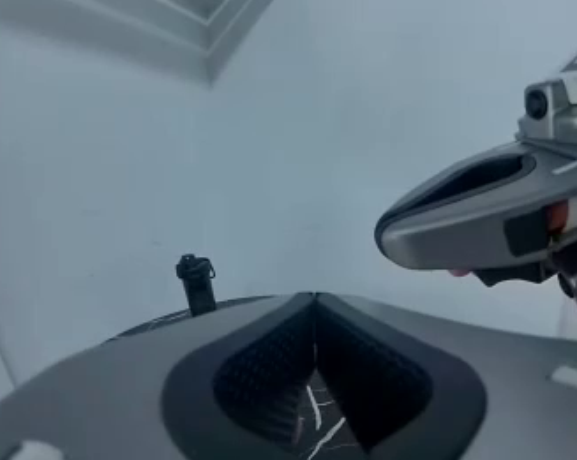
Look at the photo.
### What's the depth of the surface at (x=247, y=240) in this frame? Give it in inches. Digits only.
47

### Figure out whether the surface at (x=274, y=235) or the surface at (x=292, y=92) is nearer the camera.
surface at (x=292, y=92)

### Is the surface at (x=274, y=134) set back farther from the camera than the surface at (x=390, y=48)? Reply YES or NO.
YES.

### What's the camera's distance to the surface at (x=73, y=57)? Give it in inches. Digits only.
23

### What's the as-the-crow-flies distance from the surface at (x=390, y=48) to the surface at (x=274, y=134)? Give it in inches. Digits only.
22

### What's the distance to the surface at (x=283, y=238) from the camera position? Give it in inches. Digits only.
43

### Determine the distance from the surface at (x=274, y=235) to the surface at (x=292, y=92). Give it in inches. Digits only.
23

